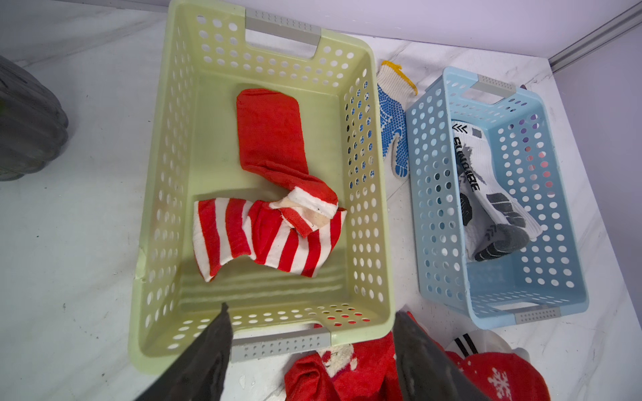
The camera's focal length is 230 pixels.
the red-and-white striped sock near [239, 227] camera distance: 22 cm.
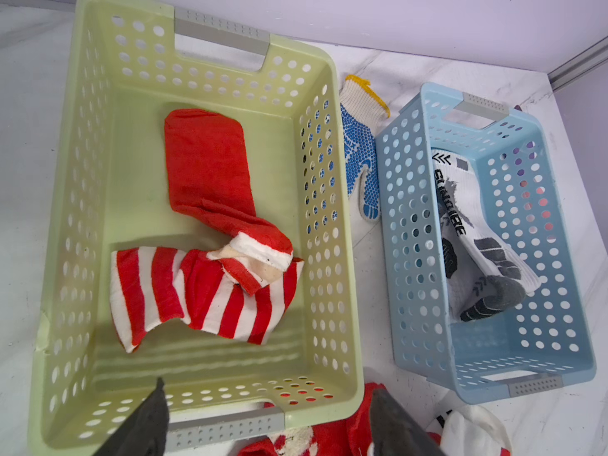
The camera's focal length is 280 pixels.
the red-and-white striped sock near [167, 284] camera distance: 22 cm.
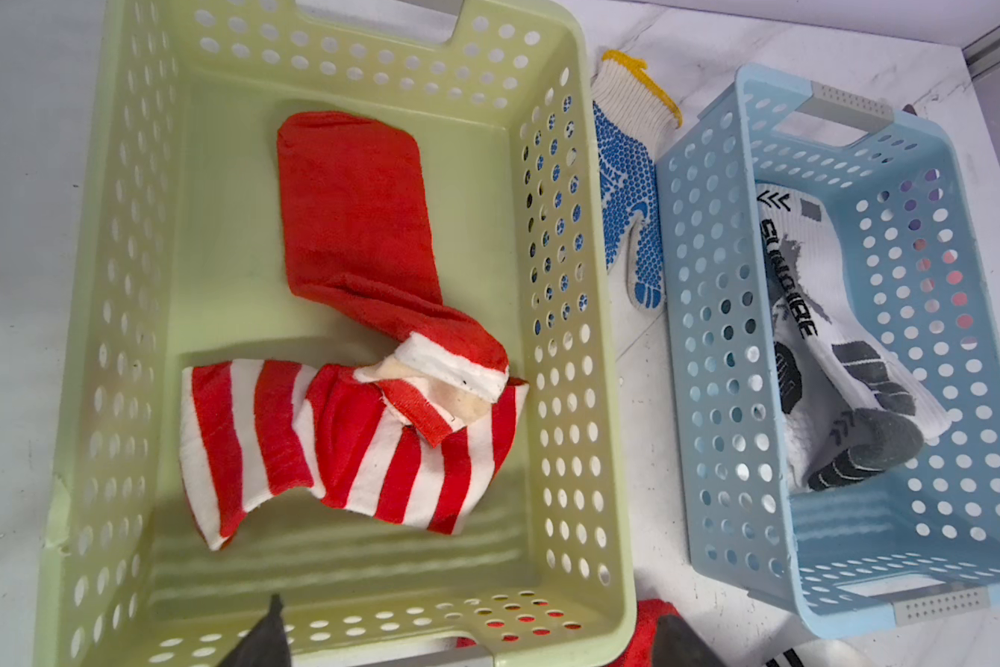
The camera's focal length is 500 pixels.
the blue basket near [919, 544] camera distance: 36 cm.
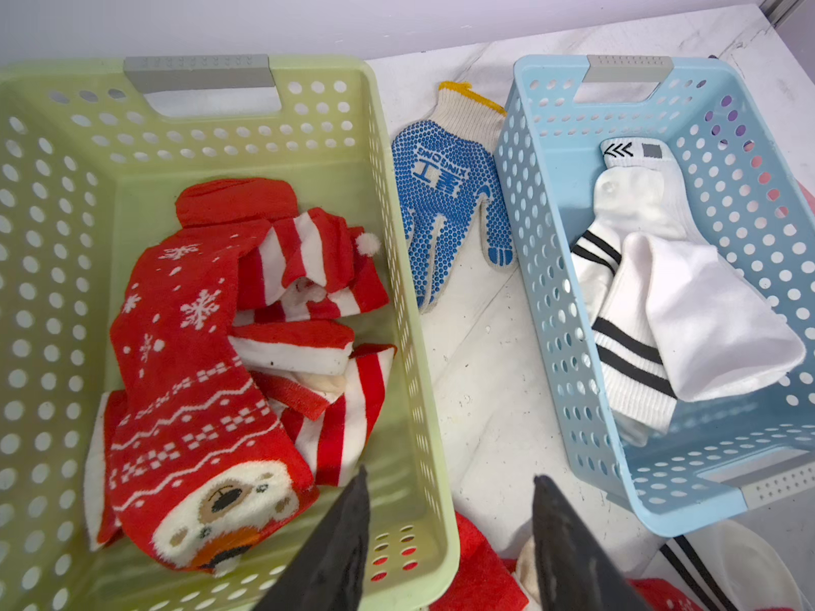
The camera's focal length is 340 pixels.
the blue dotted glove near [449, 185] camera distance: 30 cm.
